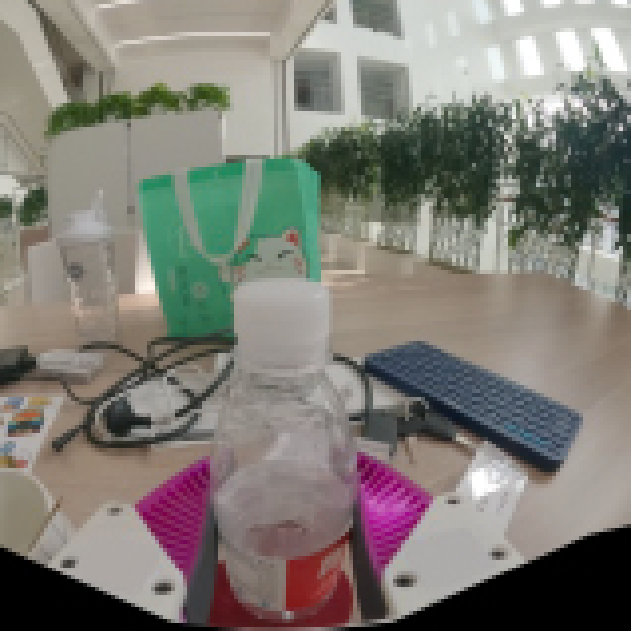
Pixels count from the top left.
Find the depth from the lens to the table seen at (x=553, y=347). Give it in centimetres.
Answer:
49.3 centimetres
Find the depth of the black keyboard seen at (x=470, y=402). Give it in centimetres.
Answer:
32.7 centimetres
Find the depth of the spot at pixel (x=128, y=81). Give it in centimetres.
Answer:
561.0 centimetres
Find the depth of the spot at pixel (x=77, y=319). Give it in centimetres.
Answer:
42.5 centimetres
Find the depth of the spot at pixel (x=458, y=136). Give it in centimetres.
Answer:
237.8 centimetres
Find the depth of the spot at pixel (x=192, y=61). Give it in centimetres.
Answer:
591.3 centimetres
